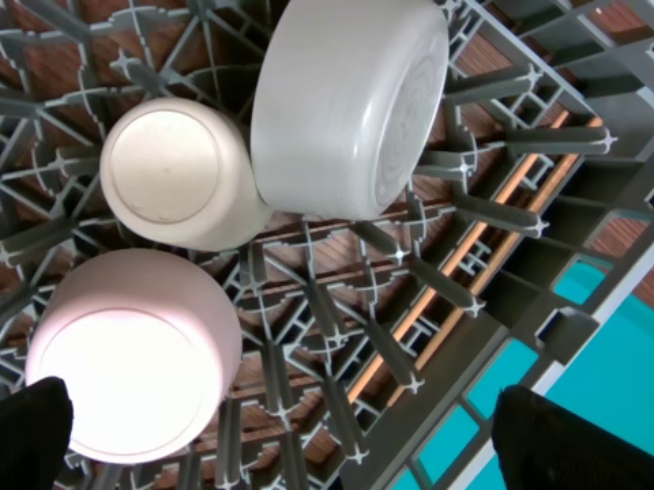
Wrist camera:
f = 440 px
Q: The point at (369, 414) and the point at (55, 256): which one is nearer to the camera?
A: the point at (55, 256)
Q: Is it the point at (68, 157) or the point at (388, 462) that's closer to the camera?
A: the point at (68, 157)
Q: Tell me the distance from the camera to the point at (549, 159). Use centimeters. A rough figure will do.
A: 31 centimetres
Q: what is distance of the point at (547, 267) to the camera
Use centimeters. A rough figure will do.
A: 29 centimetres
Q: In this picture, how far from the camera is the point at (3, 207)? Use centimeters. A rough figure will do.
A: 25 centimetres
